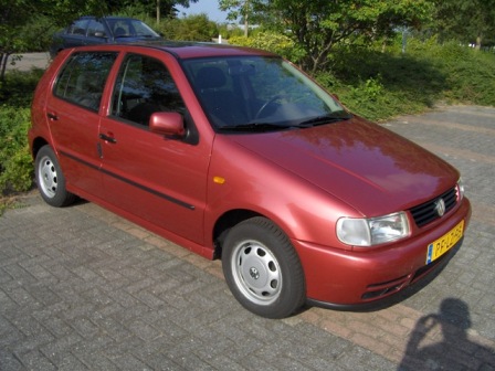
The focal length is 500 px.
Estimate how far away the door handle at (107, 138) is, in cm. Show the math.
Edge pixels: (99, 135), (116, 142)
True size ≈ 12.8 cm
Size in pixels = √((116 - 99)² + (142 - 135)²) = 18 px
Depth = focal length × true size / size in pixels = 500 × 12.8 / 18 = 355.6 cm
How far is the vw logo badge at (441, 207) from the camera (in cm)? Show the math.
Edge pixels: (437, 199), (443, 215)
True size ≈ 9.4 cm
Size in pixels = √((443 - 437)² + (215 - 199)²) = 17 px
Depth = focal length × true size / size in pixels = 500 × 9.4 / 17 = 276.5 cm
